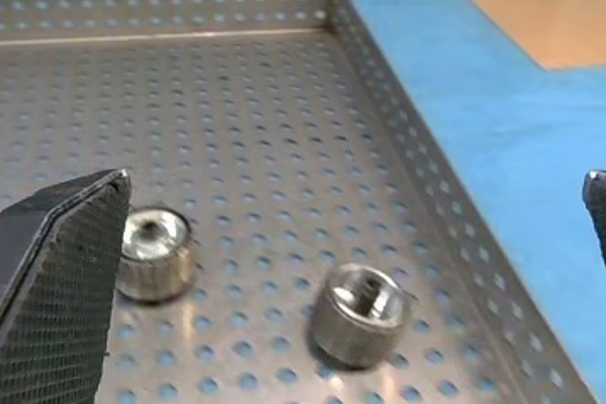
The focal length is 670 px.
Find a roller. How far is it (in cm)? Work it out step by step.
Position in the image: (361, 311)
Endpoints: (335, 363), (381, 271)
Apparent size = √((381 - 335)² + (363 - 271)²) = 103 px
Physical size ≈ 3.9 cm
Distance from the camera = focal length · physical size / apparent size = 670 · 3.9 / 103 = 25.4 cm
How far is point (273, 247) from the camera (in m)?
0.316
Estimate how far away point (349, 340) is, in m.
0.251
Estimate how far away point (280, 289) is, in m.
0.294
